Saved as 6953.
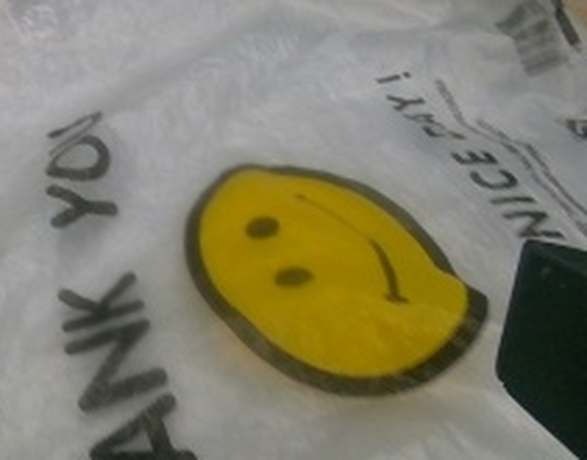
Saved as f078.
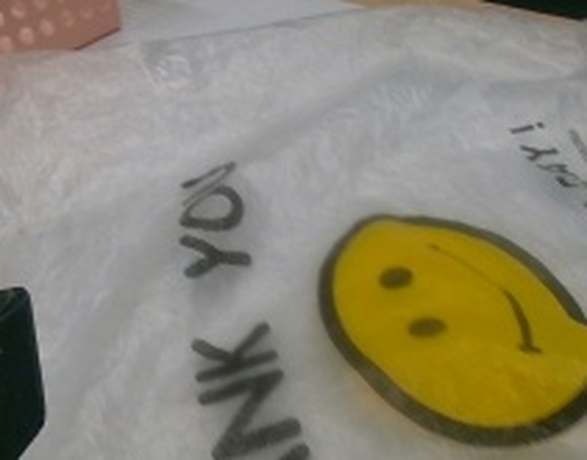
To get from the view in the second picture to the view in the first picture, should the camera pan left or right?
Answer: right
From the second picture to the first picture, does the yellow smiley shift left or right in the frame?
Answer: left
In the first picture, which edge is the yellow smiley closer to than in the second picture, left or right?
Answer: left
